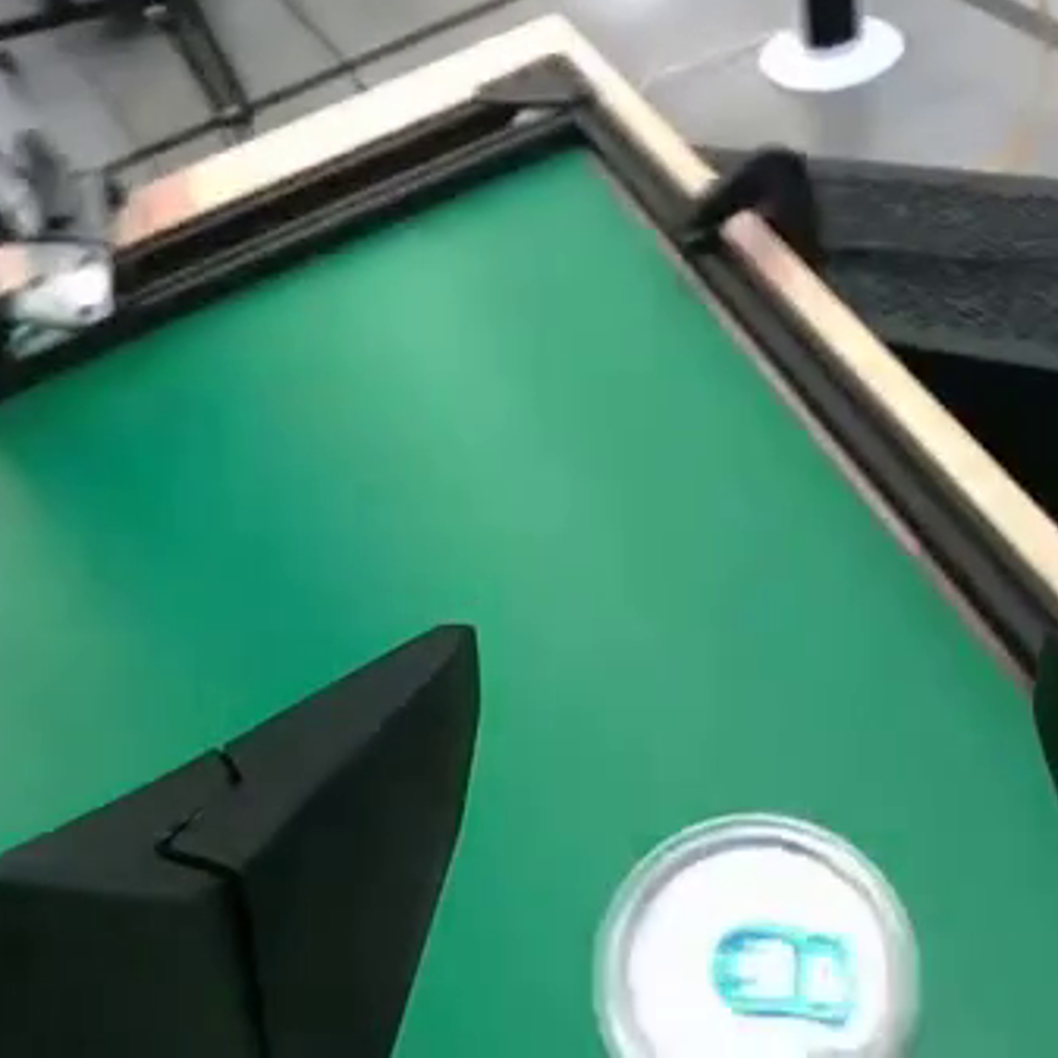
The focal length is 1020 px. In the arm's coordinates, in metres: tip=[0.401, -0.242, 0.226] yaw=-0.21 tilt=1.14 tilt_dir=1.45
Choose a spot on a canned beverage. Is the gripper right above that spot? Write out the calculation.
Canned beverage: pixel (758, 933)
Where the gripper would land: (830, 960)
Gap right in the picture ≈ -0.011 m
Gap up in the picture ≈ 0.005 m
Picture right, in the arm's axes = (cos(yaw), sin(yaw)) = (cos(-0.21), sin(-0.21)) = (0.978, -0.208)
Picture up, in the arm's axes = (-sin(yaw), cos(yaw)) = (0.208, 0.978)
Move = gap right * picture right + gap up * picture up = -0.011 * (0.978, -0.208) + 0.005 * (0.208, 0.978) = (-0.010, 0.007) m
Goal = tip + move = (0.401, -0.242) + (-0.010, 0.007) = (0.391, -0.235) m
Distance to move = sqrt((-0.010)^2 + 0.007^2) = 0.012 m
Lined up (within 0.02 m)? 0.012 < 0.02, so yes
